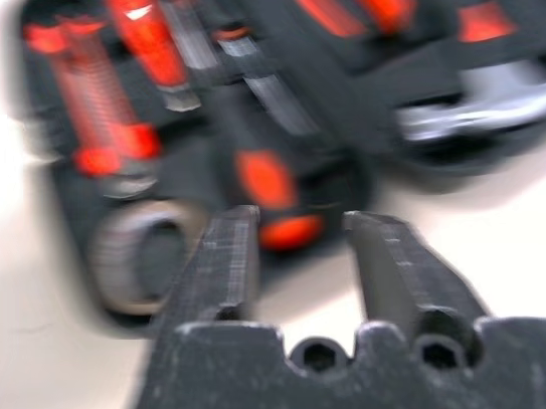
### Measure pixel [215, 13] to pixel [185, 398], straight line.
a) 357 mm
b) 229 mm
b

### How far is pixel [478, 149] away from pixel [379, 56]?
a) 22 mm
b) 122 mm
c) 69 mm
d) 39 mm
c

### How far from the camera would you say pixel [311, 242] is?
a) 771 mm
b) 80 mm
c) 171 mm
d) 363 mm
c

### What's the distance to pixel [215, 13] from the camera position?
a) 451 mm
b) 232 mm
b

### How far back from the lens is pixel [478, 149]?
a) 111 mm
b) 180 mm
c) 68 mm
b

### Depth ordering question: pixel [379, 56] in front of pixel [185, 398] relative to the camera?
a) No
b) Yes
a

